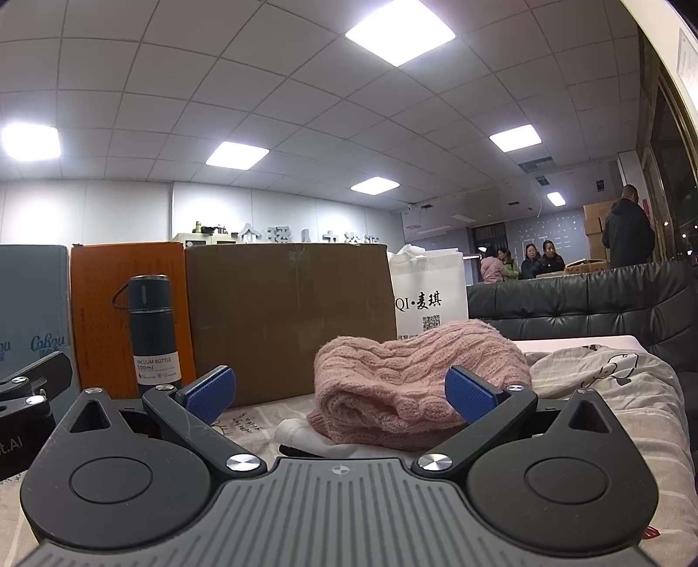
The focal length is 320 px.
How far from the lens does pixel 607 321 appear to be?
1129mm

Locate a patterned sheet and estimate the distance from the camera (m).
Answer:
[610, 392], 0.263 m

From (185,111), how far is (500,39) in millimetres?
2618

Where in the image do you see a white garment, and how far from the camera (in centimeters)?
(305, 436), 25.6 centimeters

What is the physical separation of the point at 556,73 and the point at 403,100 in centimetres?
147.3

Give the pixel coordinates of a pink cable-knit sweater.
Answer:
[410,384]

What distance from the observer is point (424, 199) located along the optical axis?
5608 mm

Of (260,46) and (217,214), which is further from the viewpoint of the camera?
(217,214)

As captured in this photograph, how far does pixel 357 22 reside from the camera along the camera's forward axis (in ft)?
5.14

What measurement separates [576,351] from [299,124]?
315.6cm

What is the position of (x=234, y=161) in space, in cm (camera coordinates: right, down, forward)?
(-122.7, -151.4, 348.0)

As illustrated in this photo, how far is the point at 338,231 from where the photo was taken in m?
5.38

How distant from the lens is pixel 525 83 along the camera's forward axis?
2.12m

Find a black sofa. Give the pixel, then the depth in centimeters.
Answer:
(589, 305), 123.3 centimeters

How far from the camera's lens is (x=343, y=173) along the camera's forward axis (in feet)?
14.21

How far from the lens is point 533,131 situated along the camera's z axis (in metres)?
2.91

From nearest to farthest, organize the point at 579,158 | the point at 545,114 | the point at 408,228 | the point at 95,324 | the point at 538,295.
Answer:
the point at 95,324 < the point at 538,295 < the point at 545,114 < the point at 579,158 < the point at 408,228

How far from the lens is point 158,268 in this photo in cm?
45.0

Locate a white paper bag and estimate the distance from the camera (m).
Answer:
(432, 292), 0.765 m

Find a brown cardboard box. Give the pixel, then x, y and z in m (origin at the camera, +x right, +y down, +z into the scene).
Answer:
[288,319], at (-0.090, 0.050, 0.568)

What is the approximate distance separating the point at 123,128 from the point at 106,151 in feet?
1.61

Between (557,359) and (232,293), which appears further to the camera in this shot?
(232,293)

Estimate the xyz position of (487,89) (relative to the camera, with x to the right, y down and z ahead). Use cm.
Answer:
(132.3, -180.5, 230.1)
